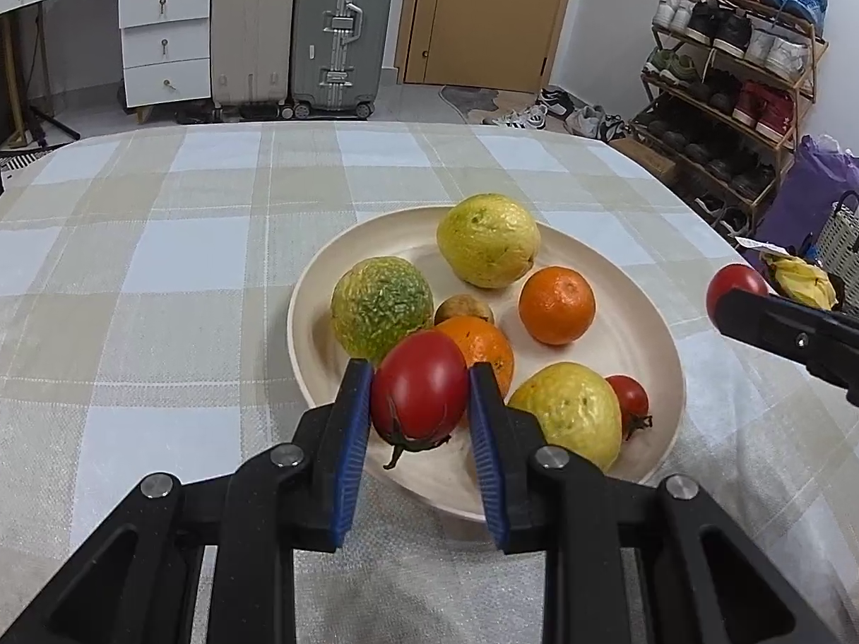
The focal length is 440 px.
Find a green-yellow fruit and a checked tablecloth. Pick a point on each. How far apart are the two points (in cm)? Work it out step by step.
Green-yellow fruit: pixel (381, 305), depth ≈ 17.1 cm
Checked tablecloth: pixel (147, 313), depth ≈ 19.7 cm
Gap in the image plane ≈ 12.9 cm
Depth gap = 19.7 − 17.1 = 2.6 cm
Total distance = √(gap in the image plane² + depth gap²) = √(12.9² + 2.6²) = 13.2 cm
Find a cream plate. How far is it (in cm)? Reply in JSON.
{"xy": [650, 326], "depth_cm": 22.0}
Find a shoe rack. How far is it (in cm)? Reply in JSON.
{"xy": [733, 50], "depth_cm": 98.8}
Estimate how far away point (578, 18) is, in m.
2.008
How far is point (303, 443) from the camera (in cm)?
8.5
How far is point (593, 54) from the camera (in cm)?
194.6
